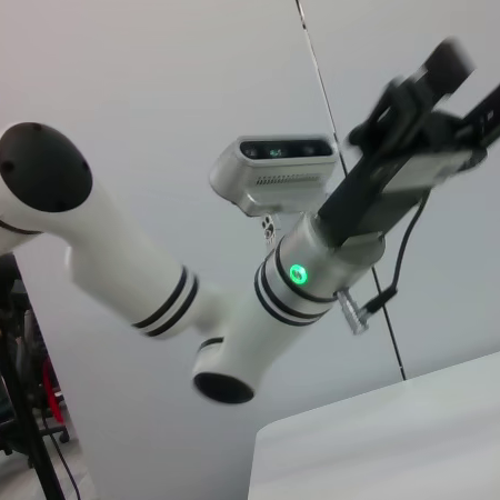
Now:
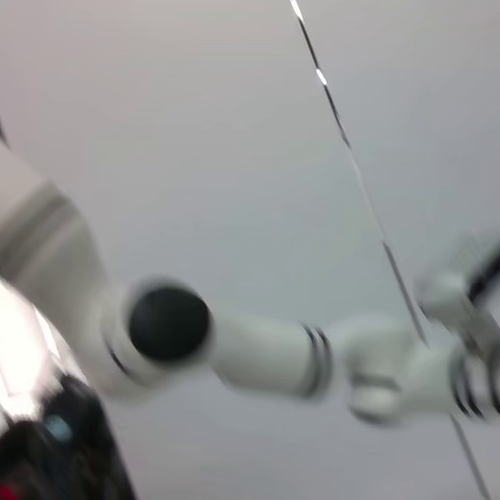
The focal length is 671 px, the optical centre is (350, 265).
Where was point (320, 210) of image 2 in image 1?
[258, 58]
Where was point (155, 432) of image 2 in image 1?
[68, 278]
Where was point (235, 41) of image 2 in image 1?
out of view
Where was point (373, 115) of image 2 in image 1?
out of view
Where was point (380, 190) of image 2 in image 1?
[324, 43]
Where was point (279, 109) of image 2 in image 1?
out of view
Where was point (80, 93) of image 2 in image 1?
out of view
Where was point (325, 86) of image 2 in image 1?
out of view
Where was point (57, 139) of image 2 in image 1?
out of view
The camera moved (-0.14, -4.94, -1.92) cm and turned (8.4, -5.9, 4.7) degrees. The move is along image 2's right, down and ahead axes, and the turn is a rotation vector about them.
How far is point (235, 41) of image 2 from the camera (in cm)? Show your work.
In image 1: out of view, so can't triangulate
Estimated depth: about 85.7 cm
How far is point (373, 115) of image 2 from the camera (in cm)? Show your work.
In image 1: out of view, so can't triangulate
Estimated depth: about 85.4 cm
